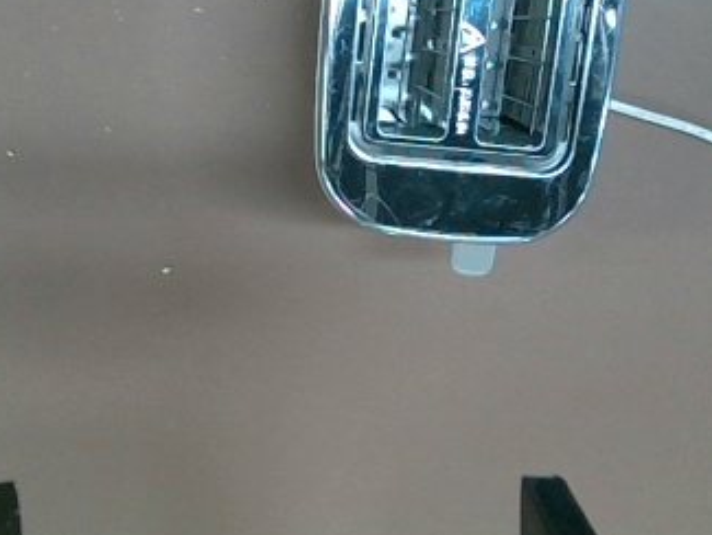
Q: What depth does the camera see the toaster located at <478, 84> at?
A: 43.0 centimeters
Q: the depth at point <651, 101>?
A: 61.9 centimeters
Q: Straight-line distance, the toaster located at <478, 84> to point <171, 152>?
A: 26.8 centimeters
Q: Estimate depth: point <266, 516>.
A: 69.8 centimeters
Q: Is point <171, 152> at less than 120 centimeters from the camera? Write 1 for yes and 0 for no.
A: 1
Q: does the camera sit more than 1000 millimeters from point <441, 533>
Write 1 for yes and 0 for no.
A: 0
